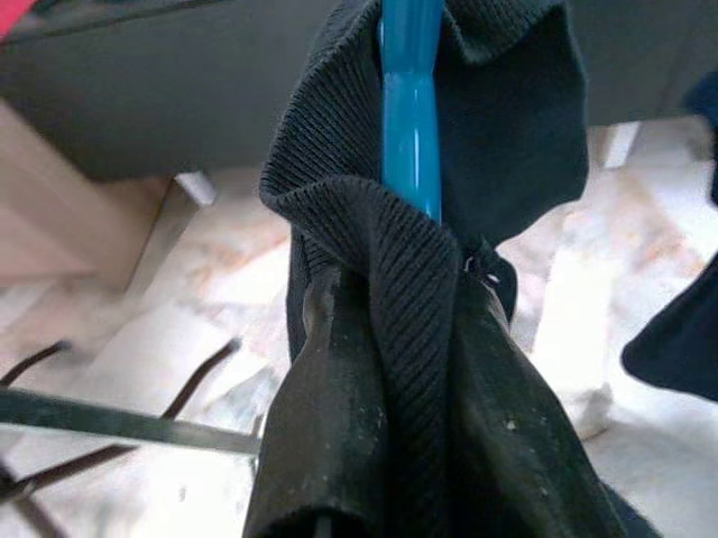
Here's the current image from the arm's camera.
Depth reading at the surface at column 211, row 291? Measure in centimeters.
103.2 cm
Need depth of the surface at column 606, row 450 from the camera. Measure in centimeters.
68.8 cm
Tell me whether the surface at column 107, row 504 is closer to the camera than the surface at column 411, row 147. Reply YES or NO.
NO
